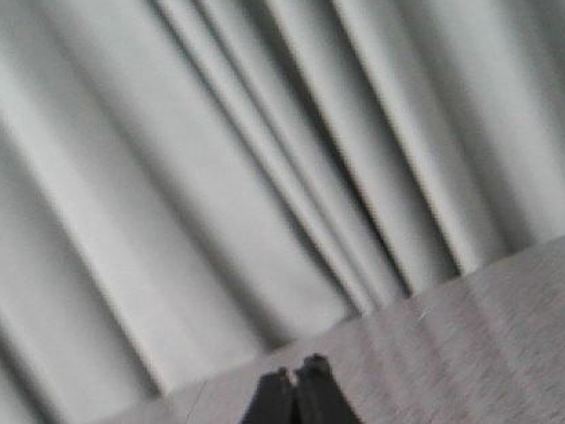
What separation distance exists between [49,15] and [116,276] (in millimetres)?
285

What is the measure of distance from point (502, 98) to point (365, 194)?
170mm

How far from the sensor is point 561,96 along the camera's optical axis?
26.48 inches

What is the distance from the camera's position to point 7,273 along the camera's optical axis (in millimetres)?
731

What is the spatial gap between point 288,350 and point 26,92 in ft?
1.238

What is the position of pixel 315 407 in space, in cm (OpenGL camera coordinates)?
(0.5, -2.8, -9.4)

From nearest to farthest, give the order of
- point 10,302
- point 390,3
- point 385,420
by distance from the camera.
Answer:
point 385,420
point 390,3
point 10,302

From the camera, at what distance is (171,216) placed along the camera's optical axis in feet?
2.381

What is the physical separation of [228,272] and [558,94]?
15.64 inches

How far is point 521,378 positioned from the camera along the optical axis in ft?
1.420

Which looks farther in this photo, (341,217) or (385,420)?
(341,217)

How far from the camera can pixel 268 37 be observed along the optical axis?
701mm

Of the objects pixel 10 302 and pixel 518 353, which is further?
pixel 10 302

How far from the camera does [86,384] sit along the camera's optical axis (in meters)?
0.751

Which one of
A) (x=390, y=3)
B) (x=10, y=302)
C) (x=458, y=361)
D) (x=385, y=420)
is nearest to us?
(x=385, y=420)

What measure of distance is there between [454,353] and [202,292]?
0.303 m

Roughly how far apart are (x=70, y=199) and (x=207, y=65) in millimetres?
203

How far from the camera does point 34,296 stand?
0.737 meters

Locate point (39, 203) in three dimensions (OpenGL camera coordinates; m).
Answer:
(-0.270, 0.009, -0.743)

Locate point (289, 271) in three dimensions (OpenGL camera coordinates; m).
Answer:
(0.008, -0.067, -0.736)

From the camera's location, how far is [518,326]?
0.508 metres

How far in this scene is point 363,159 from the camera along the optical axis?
2.297 ft

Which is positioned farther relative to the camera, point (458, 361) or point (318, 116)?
point (318, 116)
